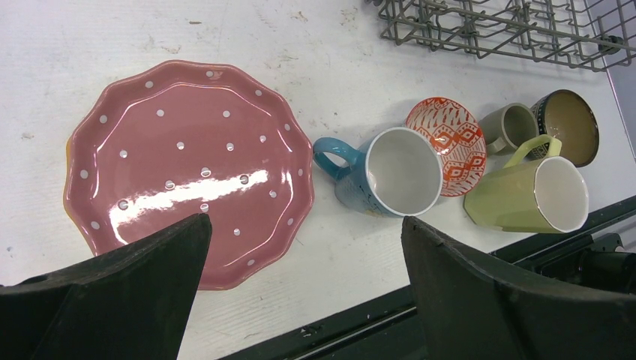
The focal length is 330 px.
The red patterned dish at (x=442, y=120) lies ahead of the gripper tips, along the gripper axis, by 24 cm.
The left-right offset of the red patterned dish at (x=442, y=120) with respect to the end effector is 16 cm to the right.
